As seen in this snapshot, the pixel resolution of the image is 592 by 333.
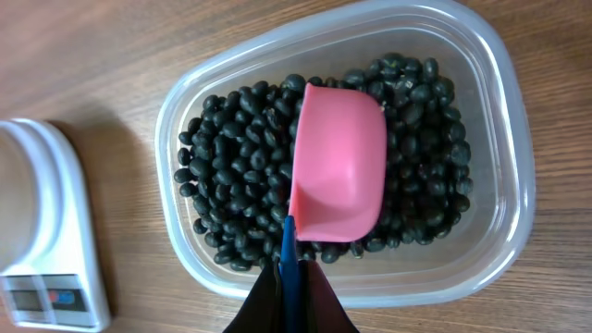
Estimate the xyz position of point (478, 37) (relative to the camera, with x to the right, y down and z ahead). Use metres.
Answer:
(0.061, -0.042, 0.097)

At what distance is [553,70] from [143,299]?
34.2cm

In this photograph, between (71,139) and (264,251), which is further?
(71,139)

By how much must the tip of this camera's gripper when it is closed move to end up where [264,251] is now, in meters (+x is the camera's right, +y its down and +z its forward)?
(-0.014, 0.006, 0.049)

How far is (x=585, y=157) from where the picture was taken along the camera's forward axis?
144mm

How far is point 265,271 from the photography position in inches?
3.24

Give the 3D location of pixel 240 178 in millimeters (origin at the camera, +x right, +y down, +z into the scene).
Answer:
(-26, 6, 148)

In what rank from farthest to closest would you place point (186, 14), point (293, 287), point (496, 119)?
point (186, 14)
point (496, 119)
point (293, 287)

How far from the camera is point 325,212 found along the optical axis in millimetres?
117

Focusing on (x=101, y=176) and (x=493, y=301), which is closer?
(x=493, y=301)

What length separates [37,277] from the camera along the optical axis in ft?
1.001

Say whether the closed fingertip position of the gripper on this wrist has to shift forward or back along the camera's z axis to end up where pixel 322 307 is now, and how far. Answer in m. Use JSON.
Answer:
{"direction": "back", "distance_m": 0.031}

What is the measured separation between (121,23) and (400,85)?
259 millimetres

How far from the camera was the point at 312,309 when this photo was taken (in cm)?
6.3

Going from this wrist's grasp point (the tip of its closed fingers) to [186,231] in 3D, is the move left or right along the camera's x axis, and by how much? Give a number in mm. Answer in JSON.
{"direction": "left", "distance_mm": 56}

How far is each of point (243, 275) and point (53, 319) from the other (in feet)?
0.962

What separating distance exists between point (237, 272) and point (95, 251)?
21.6cm

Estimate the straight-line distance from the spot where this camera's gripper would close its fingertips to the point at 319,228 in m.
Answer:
0.028

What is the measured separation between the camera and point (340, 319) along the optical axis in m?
0.060

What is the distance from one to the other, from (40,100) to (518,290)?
45.1 cm

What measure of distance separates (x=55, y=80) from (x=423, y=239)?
374 millimetres

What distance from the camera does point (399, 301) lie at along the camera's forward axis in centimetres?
11.4

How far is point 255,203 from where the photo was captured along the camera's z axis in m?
0.146

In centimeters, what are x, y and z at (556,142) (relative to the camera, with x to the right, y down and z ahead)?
(13.2, -1.1, 14.9)

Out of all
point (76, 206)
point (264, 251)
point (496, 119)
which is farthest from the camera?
point (76, 206)

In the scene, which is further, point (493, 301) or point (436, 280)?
point (493, 301)

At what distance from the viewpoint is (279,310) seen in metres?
0.069
